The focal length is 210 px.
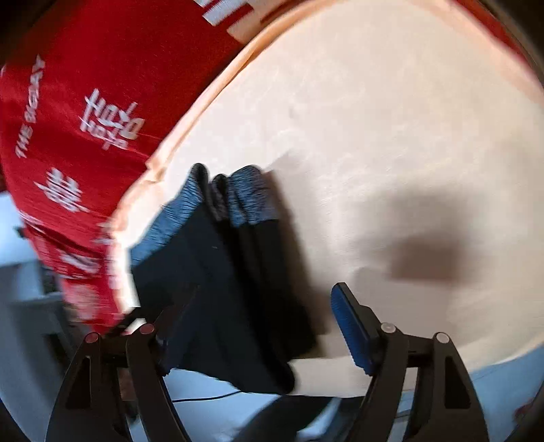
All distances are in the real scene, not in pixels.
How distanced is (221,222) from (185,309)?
0.253 feet

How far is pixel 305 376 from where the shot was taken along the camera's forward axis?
19.5cm

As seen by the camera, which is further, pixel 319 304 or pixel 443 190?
pixel 319 304

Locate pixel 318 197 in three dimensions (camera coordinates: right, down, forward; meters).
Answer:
(0.044, -0.028, 0.177)

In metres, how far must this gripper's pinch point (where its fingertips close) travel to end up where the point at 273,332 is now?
0.037

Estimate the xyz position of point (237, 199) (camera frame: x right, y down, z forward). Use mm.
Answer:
(-24, -24, 162)

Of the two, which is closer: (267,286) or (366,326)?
(366,326)

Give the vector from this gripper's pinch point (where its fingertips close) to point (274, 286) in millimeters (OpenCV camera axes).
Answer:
(4, 5, 19)

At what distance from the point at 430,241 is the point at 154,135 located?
0.462 meters

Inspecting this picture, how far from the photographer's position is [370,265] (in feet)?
0.492

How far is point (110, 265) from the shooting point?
73.3cm

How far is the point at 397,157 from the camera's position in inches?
5.26

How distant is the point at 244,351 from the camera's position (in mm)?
136

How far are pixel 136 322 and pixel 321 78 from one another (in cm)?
39.4

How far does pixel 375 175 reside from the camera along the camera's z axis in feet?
0.480

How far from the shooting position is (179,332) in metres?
0.075

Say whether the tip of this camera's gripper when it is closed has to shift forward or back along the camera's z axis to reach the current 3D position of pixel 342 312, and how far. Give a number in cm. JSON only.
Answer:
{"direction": "back", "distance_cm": 3.7}

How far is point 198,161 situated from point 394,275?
0.295 metres

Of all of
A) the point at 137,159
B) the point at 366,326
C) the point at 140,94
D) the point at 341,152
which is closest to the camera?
the point at 366,326

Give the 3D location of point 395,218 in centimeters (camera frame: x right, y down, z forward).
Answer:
(9.7, -0.8, 13.8)

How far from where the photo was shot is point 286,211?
19.6 centimetres

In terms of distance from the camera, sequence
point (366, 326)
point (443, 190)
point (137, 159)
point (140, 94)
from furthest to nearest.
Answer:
point (137, 159) > point (140, 94) > point (443, 190) > point (366, 326)

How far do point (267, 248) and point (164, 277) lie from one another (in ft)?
0.433

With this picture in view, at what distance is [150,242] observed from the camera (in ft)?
0.759

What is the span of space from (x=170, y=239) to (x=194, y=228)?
0.053m

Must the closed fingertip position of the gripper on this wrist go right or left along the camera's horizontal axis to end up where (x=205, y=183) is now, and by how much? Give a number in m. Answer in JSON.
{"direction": "left", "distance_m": 0.050}

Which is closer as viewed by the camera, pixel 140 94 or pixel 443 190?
pixel 443 190
